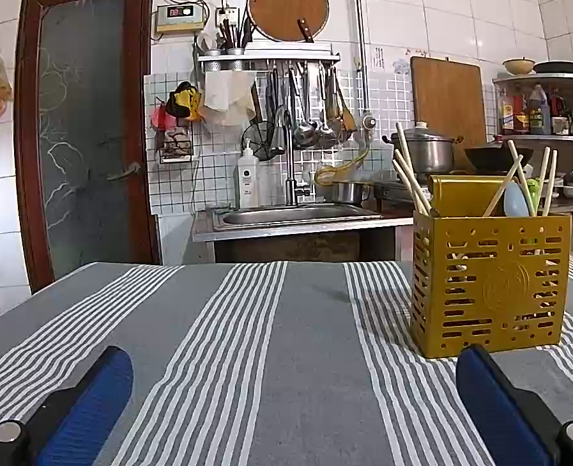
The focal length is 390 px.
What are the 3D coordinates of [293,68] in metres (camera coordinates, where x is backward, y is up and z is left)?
(-1.524, 0.678, -0.027)

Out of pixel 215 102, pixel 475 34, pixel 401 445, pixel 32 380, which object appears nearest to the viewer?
pixel 401 445

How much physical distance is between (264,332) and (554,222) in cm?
31.2

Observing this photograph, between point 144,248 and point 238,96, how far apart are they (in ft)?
2.406

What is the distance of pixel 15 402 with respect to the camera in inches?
9.76

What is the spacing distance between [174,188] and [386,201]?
0.850 metres

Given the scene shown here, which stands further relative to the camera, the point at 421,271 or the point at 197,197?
the point at 197,197

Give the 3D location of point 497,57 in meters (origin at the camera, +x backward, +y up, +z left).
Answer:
(-1.805, 0.977, -1.162)

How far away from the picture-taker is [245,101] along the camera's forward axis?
144.8cm

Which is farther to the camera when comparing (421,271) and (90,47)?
(90,47)

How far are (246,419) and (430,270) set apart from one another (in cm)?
19.8

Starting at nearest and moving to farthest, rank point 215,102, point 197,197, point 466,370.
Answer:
point 466,370, point 215,102, point 197,197

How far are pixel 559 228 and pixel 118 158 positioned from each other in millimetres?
1572

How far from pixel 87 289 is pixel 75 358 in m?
0.228

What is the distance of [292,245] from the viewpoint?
1.178m

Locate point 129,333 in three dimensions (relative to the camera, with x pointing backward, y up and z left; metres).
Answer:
(-0.396, -0.109, 0.171)

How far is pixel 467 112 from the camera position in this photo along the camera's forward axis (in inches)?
69.88

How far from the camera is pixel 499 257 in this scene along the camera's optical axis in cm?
31.3

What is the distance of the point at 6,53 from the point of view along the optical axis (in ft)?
4.259

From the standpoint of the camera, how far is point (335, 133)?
5.241ft

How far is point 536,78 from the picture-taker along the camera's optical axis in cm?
163.0

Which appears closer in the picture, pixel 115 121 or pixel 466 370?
pixel 466 370

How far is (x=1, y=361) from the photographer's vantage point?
30.9 cm
